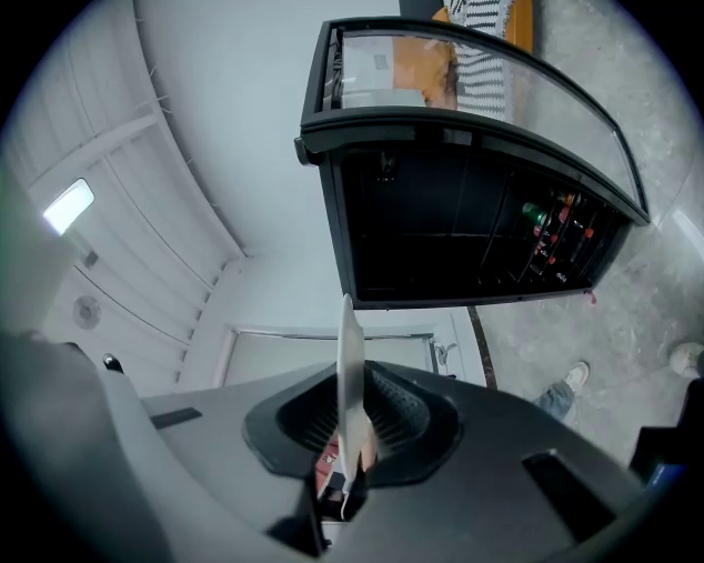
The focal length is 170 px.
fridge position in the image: (x=462, y=186)
